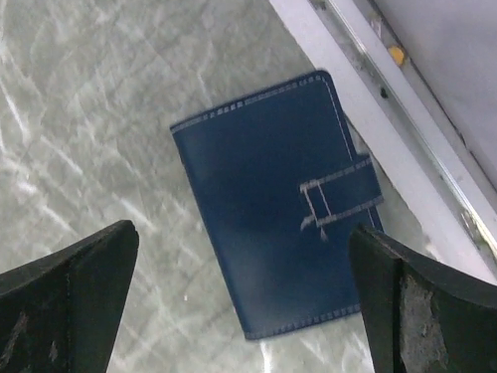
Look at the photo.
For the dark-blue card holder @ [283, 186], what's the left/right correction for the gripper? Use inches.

right 0.6 inches

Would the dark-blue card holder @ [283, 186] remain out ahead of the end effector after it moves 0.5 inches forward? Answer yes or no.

yes

